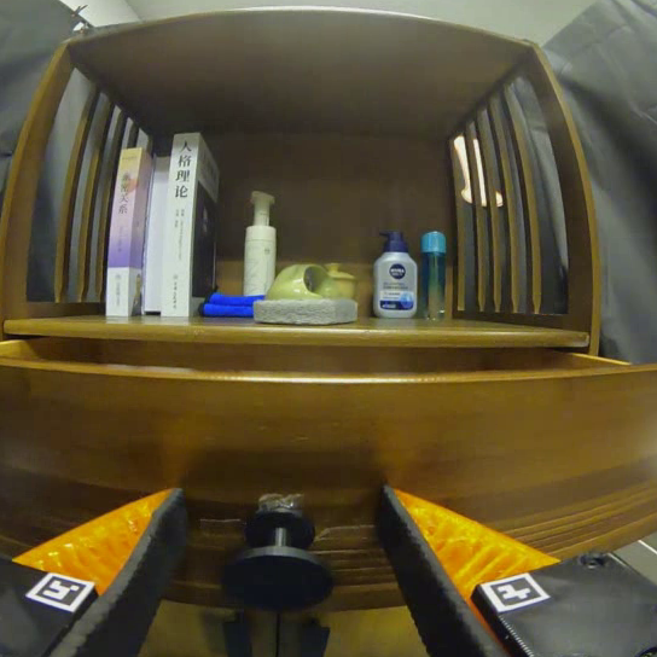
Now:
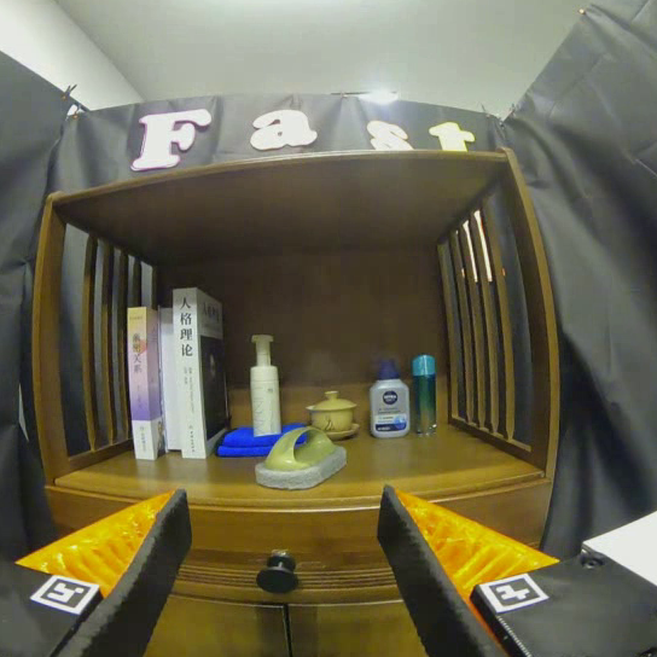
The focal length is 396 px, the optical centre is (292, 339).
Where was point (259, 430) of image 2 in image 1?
[250, 291]
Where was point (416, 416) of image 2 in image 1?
[423, 297]
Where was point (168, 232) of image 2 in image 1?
[175, 88]
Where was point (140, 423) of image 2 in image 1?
[117, 271]
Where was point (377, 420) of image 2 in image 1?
[382, 296]
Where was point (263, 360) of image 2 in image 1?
[261, 221]
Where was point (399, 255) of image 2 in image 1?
[410, 145]
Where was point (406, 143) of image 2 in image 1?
hidden
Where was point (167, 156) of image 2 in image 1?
hidden
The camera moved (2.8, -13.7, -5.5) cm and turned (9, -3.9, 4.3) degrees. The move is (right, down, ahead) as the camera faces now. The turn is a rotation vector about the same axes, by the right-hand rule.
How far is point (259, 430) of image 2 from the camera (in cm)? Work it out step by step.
Match in image 1: (250, 291)
Lens distortion: too large to triangulate
Estimated depth ≈ 59.0 cm
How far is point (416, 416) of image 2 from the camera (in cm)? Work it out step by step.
Match in image 1: (423, 297)
Lens distortion: too large to triangulate
Estimated depth ≈ 60.2 cm
